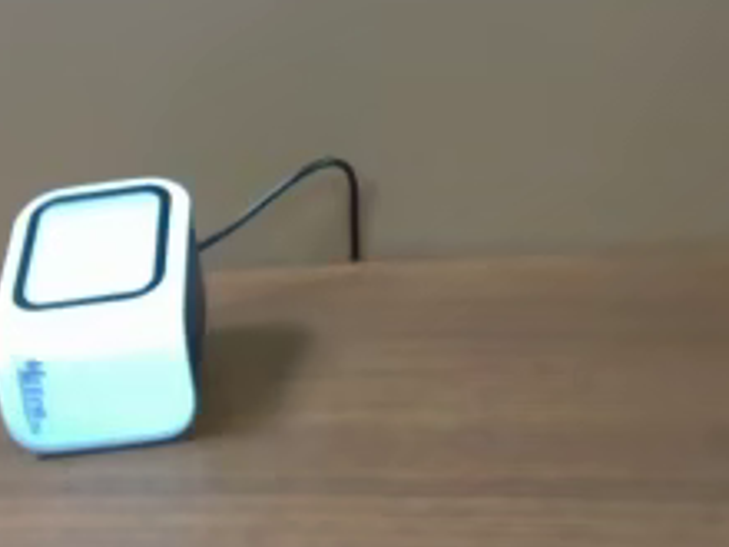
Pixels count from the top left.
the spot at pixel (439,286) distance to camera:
23.6 inches
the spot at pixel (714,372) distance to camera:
18.8 inches
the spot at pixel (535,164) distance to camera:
23.6 inches
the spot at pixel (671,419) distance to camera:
17.7 inches
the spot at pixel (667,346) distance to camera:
19.8 inches
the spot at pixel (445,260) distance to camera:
24.9 inches
